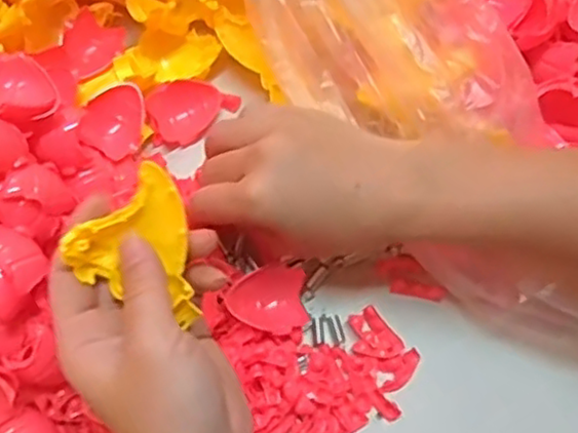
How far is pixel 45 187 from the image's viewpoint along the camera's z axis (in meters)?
0.354

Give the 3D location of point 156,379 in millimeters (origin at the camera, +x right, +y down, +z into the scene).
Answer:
(-54, 66, 271)

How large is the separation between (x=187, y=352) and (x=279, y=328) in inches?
4.66

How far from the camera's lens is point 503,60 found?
36.0cm

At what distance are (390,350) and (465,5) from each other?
0.188 m

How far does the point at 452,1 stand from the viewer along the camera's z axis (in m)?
0.360

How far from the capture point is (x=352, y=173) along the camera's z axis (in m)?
0.342

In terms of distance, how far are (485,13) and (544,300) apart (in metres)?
0.151

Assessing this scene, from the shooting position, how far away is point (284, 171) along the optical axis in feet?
1.099

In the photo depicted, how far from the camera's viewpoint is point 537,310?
0.381m

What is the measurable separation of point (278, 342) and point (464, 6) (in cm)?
20.2

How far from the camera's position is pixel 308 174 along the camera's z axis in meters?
0.337

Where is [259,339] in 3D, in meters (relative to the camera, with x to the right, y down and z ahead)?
(-0.018, 0.070, 0.387)

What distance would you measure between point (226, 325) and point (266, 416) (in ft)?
0.183

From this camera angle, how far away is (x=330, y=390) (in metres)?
0.376

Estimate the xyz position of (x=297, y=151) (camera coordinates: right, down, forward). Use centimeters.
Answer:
(0.3, -3.1, 34.0)

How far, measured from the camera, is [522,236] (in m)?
0.347
